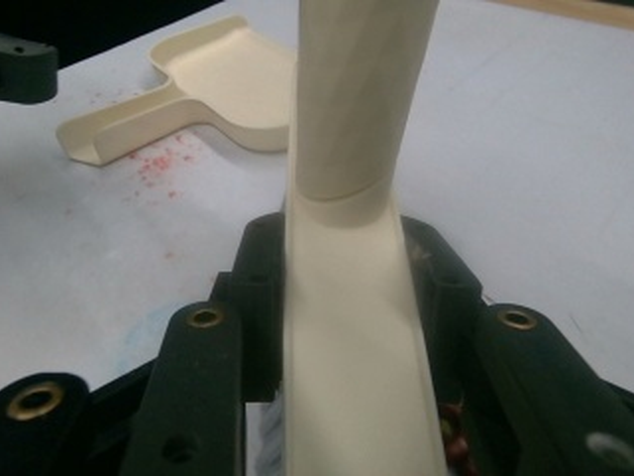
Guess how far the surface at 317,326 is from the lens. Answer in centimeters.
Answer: 8.5 centimeters
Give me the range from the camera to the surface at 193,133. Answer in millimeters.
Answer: 273 millimeters
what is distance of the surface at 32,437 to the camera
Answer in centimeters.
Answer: 5.1 centimeters
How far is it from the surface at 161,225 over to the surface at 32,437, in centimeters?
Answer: 17.7 centimeters
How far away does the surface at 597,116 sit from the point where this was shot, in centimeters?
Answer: 26.1 centimeters
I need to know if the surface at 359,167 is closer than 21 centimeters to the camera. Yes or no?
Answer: yes
